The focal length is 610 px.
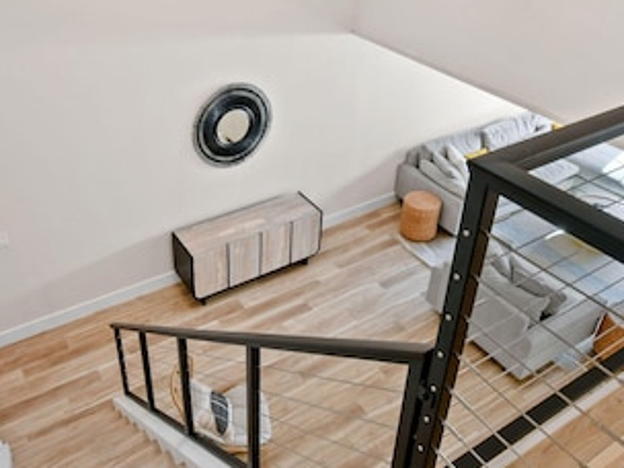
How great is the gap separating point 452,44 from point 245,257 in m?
2.38

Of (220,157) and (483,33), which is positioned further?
(220,157)

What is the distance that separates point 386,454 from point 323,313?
1.48m

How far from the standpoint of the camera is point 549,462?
1.64 meters

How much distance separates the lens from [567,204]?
2.87ft

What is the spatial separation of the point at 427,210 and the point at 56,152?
138 inches

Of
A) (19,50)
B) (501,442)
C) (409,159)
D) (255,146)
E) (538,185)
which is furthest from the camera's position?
(409,159)

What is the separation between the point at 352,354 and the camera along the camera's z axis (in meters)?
1.48

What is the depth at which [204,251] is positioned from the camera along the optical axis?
4976mm

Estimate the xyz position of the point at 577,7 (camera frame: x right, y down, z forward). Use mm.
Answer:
(1429, -1239, 3360)

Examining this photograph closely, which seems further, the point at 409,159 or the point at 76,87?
the point at 409,159

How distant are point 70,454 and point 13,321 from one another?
1.41m

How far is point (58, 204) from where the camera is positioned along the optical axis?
436 centimetres

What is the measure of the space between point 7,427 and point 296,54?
11.5ft

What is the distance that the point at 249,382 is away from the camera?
206cm

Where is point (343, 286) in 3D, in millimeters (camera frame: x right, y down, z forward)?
(265, 455, 5603)

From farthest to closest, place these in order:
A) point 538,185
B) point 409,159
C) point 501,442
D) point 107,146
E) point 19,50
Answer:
point 409,159 > point 107,146 > point 19,50 > point 501,442 > point 538,185

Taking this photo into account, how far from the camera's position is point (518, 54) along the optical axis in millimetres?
3734

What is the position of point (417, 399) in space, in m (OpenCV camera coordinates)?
(0.21, 0.34, 1.31)

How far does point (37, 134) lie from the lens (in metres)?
3.98

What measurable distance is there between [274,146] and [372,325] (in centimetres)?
173

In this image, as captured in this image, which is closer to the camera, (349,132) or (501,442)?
(501,442)

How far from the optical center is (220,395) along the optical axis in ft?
14.3
